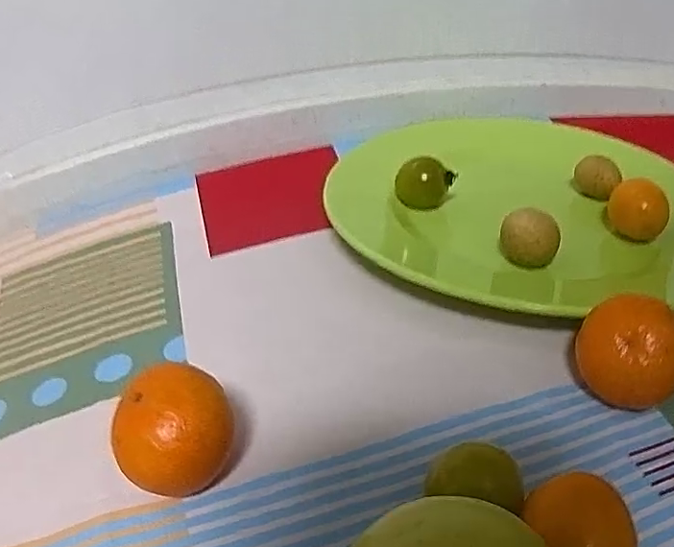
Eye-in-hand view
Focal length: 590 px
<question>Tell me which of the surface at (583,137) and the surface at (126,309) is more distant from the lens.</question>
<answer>The surface at (583,137)</answer>
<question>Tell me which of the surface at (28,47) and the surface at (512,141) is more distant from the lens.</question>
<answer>The surface at (512,141)</answer>
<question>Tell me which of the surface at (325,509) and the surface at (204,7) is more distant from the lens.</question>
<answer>The surface at (204,7)</answer>
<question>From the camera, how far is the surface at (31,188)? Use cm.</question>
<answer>33.2cm</answer>
